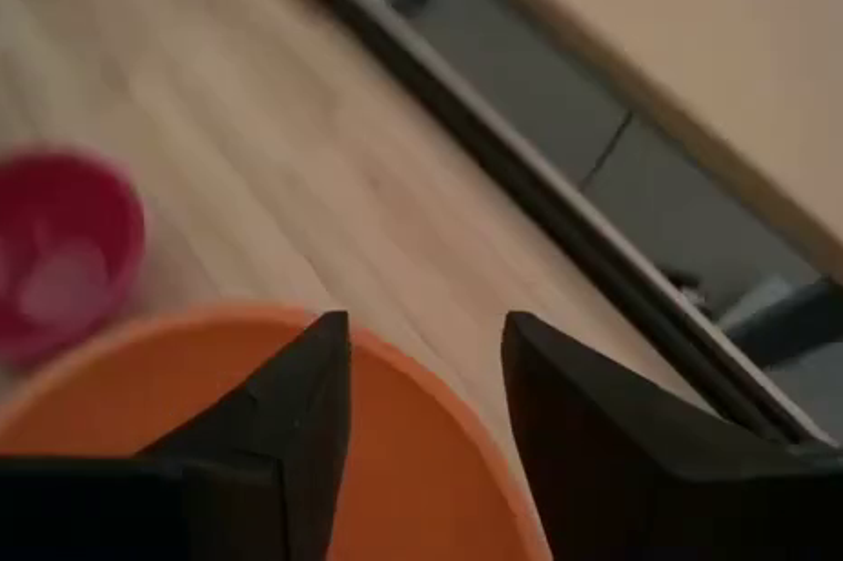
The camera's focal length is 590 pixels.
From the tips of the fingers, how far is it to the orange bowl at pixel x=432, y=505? approximately 179 mm
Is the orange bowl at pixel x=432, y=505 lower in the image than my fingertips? yes
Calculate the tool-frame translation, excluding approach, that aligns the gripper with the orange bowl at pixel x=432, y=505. 19 mm right, 145 mm down
